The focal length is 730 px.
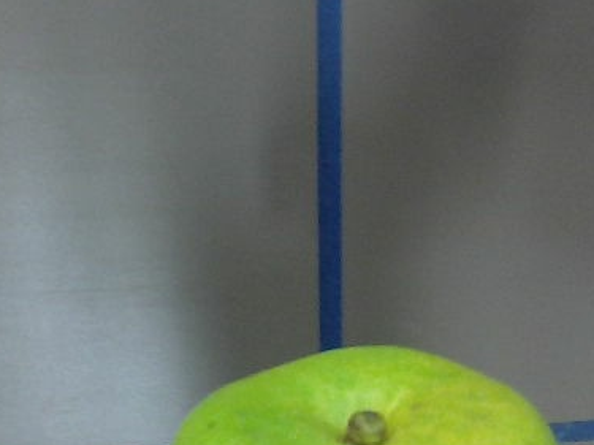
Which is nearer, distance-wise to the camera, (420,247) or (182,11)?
(182,11)

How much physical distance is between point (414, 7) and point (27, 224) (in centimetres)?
18.1

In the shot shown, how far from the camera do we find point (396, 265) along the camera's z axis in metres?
0.316

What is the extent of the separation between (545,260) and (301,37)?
142 mm

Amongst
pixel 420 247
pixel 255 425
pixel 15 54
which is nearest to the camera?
pixel 255 425

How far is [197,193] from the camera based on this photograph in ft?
1.001

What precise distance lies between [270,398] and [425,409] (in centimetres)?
3.0

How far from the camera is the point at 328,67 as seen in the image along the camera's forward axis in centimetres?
29.7

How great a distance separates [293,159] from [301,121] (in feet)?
0.053

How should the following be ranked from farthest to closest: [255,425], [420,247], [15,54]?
[420,247], [15,54], [255,425]

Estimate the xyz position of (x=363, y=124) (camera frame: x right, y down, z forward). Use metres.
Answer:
(0.028, -0.041, 0.303)

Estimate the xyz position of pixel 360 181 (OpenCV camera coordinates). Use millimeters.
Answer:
(27, -17, 308)

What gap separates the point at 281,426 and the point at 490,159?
0.201m

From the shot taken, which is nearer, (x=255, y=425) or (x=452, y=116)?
(x=255, y=425)

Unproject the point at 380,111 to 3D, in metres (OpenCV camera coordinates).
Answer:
(0.035, -0.046, 0.302)

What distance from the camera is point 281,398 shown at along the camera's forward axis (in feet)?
0.476

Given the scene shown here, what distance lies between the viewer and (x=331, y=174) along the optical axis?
307 mm

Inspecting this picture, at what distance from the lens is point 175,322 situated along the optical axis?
0.316m

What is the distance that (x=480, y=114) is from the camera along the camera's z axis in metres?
0.305

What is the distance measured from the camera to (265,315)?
31.8 centimetres

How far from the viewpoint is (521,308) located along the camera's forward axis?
12.74 inches

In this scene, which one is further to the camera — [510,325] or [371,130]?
[510,325]

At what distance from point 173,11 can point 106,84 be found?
39 millimetres
